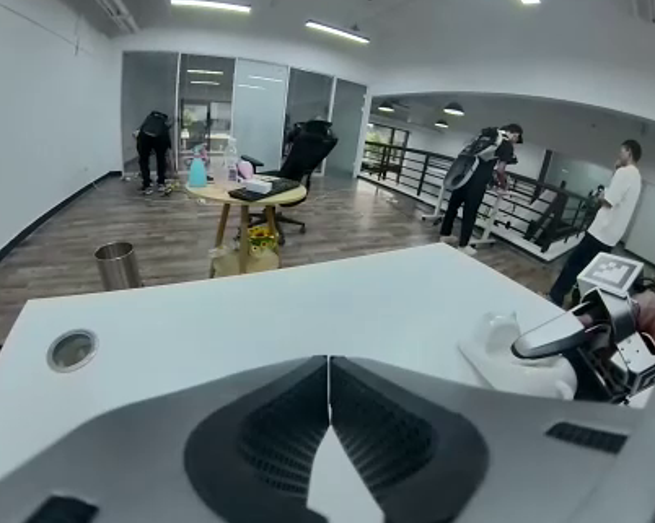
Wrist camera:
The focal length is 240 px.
Query: does the spot at (509, 241) sit closer to the lens than the spot at (320, 339) does
Result: no
Query: does the spot at (269, 212) sit closer to the lens than the spot at (501, 228) does
Result: yes
Query: does the spot at (435, 20) sit closer to the lens than the spot at (404, 362) does
Result: no
